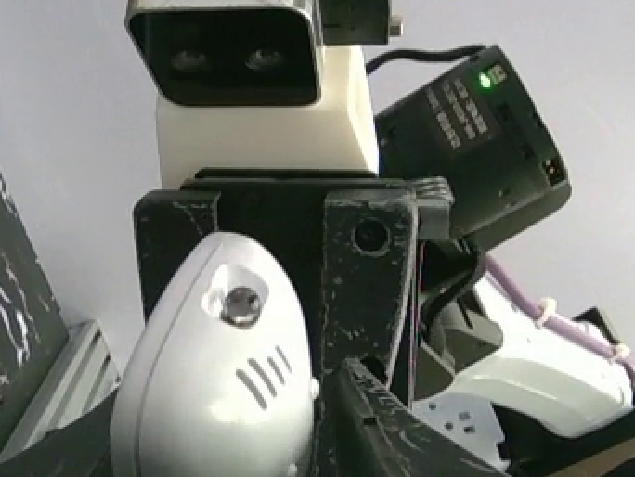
Query: I need to know which of point (x=530, y=143) and point (x=366, y=448) is farther from the camera. Return JSON.
Result: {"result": "point (x=530, y=143)"}
Query: For the log: distance between point (x=617, y=93) and point (x=530, y=143)? (in m) Return JSON.
Result: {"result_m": 0.561}
Query: Point (x=617, y=93) further away than point (x=260, y=10)? Return JSON.
Result: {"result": true}
